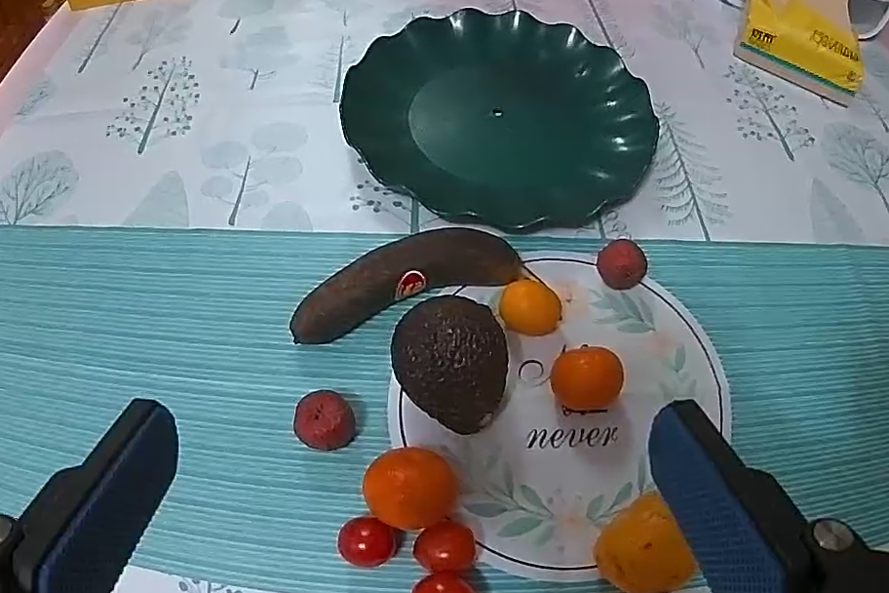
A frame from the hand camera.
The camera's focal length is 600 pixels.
To focus on the avocado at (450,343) instead of the yellow tissue pack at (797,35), should a photographer set the lens farther or nearer?
Nearer

If this image were a map with north pointing down, which of the avocado or the yellow tissue pack would lie further north?
The avocado

Which side edge of the image, left or right, would the yellow tissue pack reach if pushed sideways along the longest route out?
Left

Consider two statements: the avocado is to the right of the yellow tissue pack, and the avocado is to the left of the yellow tissue pack. Which statement holds, the second claim or the first claim?
The second claim

